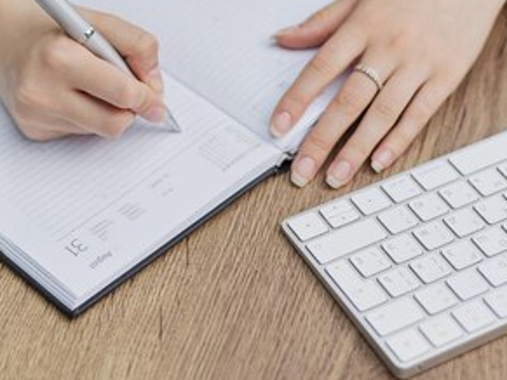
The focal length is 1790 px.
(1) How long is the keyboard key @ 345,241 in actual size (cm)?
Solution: Approximately 4.1 centimeters.
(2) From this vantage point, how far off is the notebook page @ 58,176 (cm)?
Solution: Approximately 100.9 centimeters.
